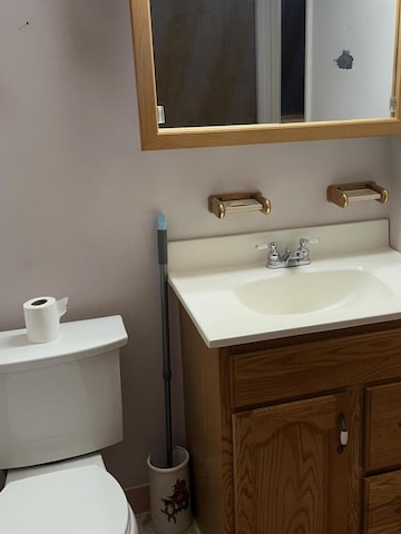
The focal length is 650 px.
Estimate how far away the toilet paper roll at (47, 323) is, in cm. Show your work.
Endpoints: (44, 296), (44, 343)
Physical size: about 12.9 cm
Apparent size = 343 - 296 = 47 px
Distance = focal length * physical size / apparent size = 650 * 12.9 / 47 = 178.4 cm
